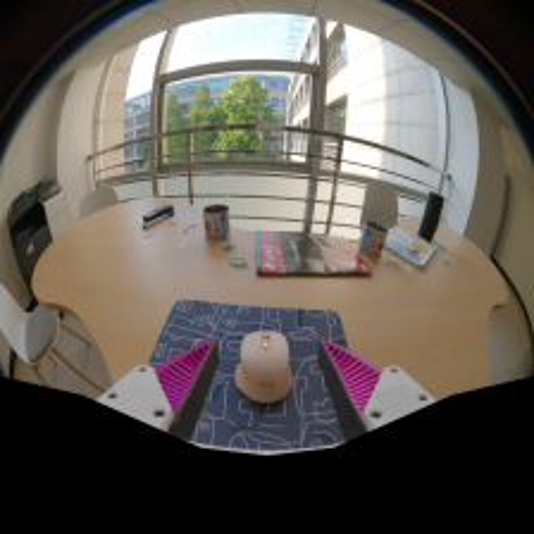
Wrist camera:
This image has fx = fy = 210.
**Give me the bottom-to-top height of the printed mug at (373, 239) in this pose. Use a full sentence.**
As it sits, the printed mug at (373, 239) is 8.3cm tall.

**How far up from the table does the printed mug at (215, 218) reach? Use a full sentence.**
In this pose, the height of the printed mug at (215, 218) is 8.1cm.

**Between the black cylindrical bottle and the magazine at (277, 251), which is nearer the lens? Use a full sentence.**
Between the magazine at (277, 251) and the black cylindrical bottle, the one that comes first in depth is the magazine.

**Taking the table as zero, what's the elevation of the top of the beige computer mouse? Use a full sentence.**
The top of the beige computer mouse is 5.3cm above the table.

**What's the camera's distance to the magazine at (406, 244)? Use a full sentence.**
The camera is separated from the magazine at (406, 244) by 61.2cm.

